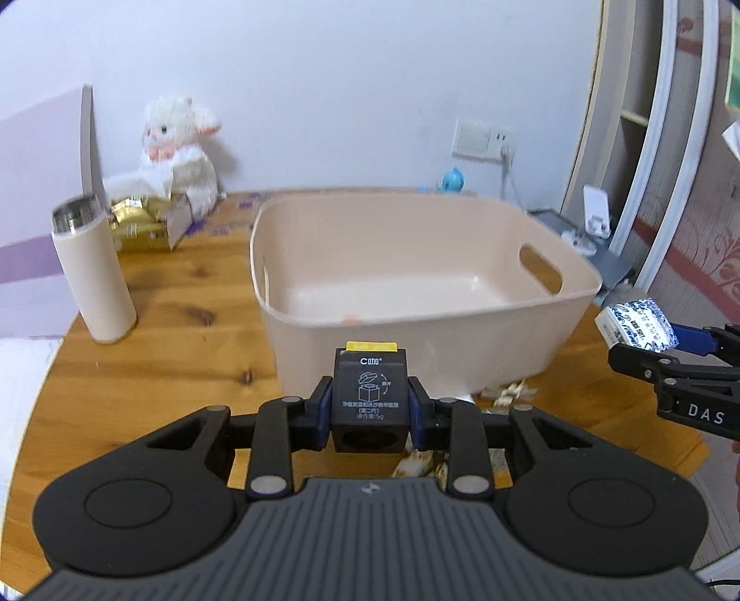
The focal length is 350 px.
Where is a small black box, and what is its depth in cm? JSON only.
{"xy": [371, 380], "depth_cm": 13.8}
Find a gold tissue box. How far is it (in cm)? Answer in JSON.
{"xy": [142, 222], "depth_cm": 42.9}
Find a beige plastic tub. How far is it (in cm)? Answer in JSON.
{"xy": [430, 274], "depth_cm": 43.3}
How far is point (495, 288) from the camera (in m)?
0.42
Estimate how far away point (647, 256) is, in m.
0.61
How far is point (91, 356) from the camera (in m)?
0.28
